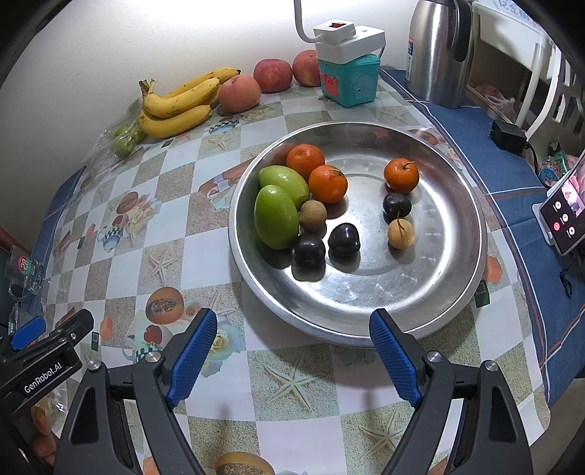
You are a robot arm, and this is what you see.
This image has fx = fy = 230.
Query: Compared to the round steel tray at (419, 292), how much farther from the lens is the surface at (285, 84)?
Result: 169 millimetres
